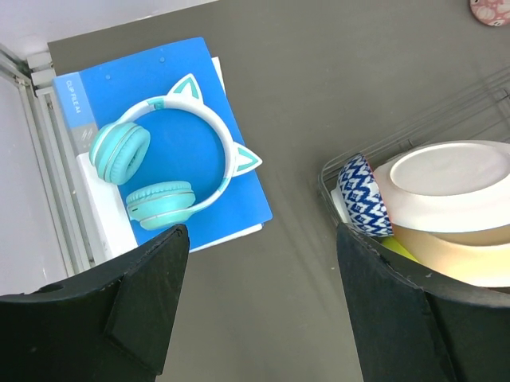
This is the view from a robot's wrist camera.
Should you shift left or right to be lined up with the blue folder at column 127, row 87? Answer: Left.
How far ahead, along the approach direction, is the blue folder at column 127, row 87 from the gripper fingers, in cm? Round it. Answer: Roughly 35 centimetres.
